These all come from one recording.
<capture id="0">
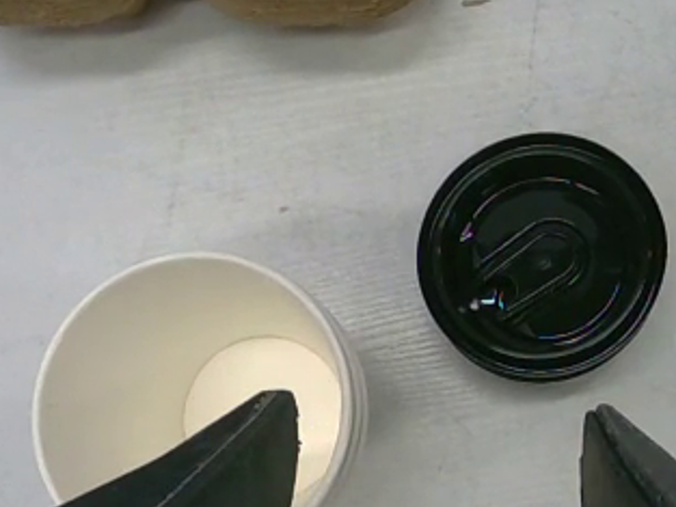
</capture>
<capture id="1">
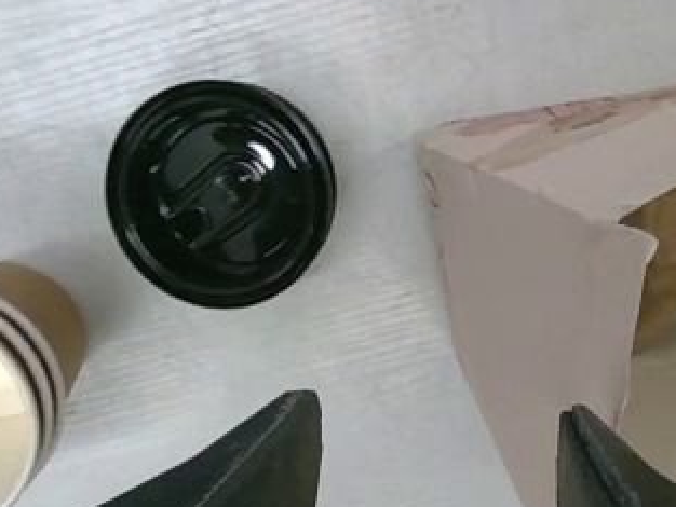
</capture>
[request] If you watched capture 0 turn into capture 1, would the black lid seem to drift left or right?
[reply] Left
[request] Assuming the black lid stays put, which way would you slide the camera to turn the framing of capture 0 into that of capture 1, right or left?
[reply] Right
